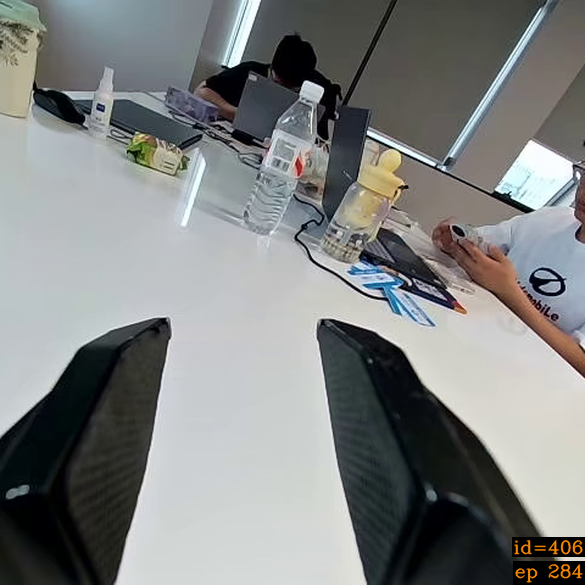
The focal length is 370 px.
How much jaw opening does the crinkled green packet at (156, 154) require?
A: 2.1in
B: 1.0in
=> A: 2.1in
